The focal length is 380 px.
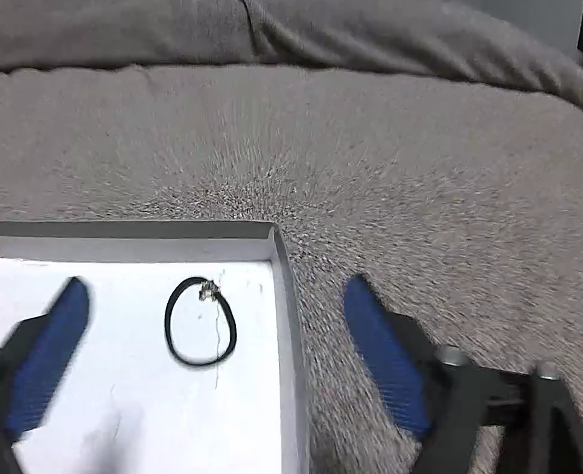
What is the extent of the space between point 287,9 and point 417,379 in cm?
57.3

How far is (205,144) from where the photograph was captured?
358mm

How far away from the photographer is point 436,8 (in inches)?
21.43

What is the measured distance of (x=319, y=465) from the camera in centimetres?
15.8

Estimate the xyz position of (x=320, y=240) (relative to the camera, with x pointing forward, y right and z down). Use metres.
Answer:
(0.272, 0.021, 0.003)

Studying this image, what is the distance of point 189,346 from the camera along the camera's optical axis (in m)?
0.199

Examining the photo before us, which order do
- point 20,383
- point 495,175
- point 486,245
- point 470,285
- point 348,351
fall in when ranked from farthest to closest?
point 495,175
point 486,245
point 470,285
point 348,351
point 20,383

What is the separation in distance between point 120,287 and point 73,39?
0.524 metres

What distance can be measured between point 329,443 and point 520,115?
517mm

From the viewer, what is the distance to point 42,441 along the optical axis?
0.144 metres

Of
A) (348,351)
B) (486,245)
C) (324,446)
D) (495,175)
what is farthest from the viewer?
(495,175)

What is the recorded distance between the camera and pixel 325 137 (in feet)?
1.242

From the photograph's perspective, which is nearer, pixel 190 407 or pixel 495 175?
pixel 190 407

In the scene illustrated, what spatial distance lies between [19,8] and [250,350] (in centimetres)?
88.9

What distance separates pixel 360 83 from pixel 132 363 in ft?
1.512

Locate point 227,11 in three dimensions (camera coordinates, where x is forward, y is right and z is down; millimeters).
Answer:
(506, -89, -353)

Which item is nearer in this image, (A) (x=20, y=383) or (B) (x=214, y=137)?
(A) (x=20, y=383)

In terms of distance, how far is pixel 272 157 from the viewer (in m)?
0.347

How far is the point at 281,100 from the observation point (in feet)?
1.439

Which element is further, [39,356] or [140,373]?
[140,373]

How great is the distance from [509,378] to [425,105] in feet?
1.476

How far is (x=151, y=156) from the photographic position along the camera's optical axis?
0.339 meters

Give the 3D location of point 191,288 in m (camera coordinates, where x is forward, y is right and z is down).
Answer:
(0.226, -0.061, 0.033)
